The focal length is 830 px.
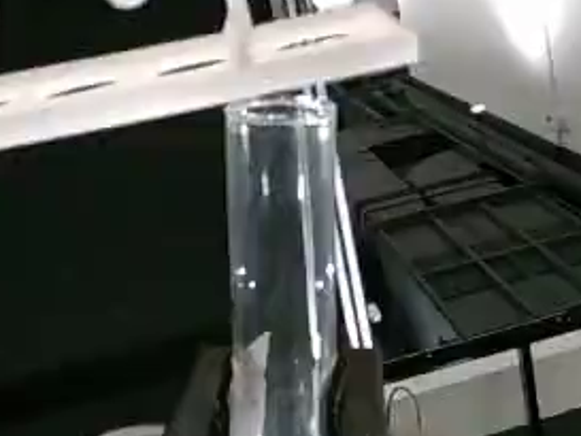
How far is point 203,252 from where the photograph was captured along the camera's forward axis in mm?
1469

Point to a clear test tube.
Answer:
[279, 279]

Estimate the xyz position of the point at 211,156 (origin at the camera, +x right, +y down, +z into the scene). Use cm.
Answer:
(-13.4, -10.9, 142.6)

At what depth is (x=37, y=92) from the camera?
21.3 centimetres

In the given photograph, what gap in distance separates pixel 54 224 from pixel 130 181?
0.475 ft

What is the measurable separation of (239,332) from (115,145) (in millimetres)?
1291

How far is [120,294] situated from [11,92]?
1.28m

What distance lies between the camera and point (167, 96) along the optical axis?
0.16m

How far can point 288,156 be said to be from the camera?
5.39 inches

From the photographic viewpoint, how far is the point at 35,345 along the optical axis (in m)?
1.47

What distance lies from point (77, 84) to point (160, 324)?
1310mm

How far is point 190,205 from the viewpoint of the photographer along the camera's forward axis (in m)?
1.44

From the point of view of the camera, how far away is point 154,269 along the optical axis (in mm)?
1464

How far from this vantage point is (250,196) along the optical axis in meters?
0.14

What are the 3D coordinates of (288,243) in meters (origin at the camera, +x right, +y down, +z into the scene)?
(0.000, 0.004, 0.140)
